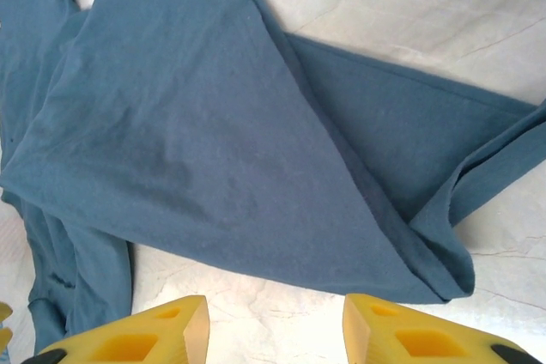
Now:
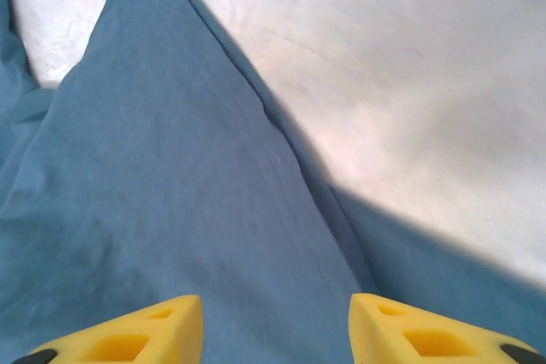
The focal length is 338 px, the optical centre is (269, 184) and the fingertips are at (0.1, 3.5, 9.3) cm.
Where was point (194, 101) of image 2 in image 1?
out of view
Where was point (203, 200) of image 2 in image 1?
[198, 64]
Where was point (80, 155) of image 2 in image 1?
[109, 46]
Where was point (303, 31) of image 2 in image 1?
out of view
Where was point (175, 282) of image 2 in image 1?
[177, 125]
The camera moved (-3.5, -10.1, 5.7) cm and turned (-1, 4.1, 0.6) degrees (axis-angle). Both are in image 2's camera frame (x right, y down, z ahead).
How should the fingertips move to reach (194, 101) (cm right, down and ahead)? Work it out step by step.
Same point in image 1: out of view, so can't triangulate
Depth ~ 18.0 cm
Right of the camera = (x - centre x) * depth / focal length = (194 - 269) * 18.0 / 338 = -4.0 cm
Down from the camera = (y - centre y) * depth / focal length = (101 - 184) * 18.0 / 338 = -4.4 cm
From the fingertips = (right, down, depth) - fingertips = (-4.0, -4.4, 18.0) - (0.1, 3.5, 9.3) = (-4.1, -7.9, 8.7) cm
Between the fingers? no
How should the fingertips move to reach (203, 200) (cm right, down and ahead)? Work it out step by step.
Same point in image 1: (198, 64)
Lens distortion: small
Corrected for the turn = (198, 64) rotated by (1, -4.1, -0.6) degrees = (170, 56)
Parallax in y = 56 - 200 = -144 px
Pixels from centre = 56 - 184 = -128 px
Depth = (focal length * move down - pixels from centre * move ahead) / parallax = (338 * (-10.1) - (-128) * 5.7) / (-144) = (-3413.8 - (-729.6)) / (-144) = -2684.2 / (-144) = 18.6 cm
Right of the camera = (x - centre x) * depth / focal length = (203 - 269) * 18.6 / 338 = -3.6 cm
Down from the camera = (y - centre y) * depth / focal length = (200 - 184) * 18.6 / 338 = 0.9 cm
From the fingertips = (right, down, depth) - fingertips = (-3.6, 0.9, 18.6) - (0.1, 3.5, 9.3) = (-3.7, -2.6, 9.3) cm
Between the fingers? no
